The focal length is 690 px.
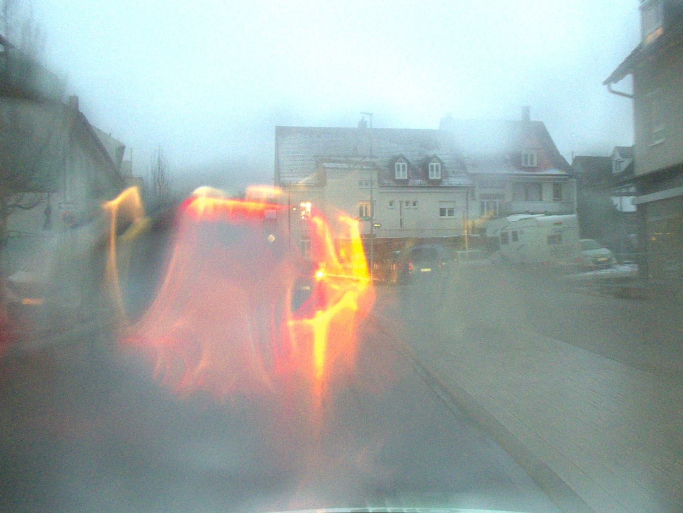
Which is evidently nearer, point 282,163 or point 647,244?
point 647,244

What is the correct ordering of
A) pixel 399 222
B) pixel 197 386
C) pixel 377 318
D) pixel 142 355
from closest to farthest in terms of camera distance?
pixel 197 386
pixel 142 355
pixel 377 318
pixel 399 222

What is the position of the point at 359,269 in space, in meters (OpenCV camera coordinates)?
(0.99, 0.71, 38.82)

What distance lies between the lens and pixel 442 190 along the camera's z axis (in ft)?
187

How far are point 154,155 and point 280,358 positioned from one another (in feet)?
102

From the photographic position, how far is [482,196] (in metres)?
59.5

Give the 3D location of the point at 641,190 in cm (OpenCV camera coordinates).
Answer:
(979, -205, 2209)

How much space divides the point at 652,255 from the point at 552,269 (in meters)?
11.3

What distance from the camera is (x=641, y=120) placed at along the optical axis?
22219 mm

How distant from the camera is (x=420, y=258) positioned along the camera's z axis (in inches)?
1332

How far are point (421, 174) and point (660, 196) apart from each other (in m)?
37.7

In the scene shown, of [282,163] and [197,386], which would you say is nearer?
[197,386]

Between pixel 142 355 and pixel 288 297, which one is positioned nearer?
pixel 142 355

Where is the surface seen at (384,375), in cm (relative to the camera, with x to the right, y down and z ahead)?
(56, 146, 888)

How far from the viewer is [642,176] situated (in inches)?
752

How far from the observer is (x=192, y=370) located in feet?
31.2

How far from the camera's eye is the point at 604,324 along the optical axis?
43.8ft

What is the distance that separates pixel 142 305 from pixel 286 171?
86.9 ft

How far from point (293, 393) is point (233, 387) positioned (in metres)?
0.84

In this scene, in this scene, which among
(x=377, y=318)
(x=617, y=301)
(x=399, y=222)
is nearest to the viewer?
(x=377, y=318)

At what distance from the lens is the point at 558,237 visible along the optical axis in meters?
32.8

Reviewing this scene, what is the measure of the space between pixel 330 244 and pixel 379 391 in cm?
4735

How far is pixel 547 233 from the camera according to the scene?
32.6 meters
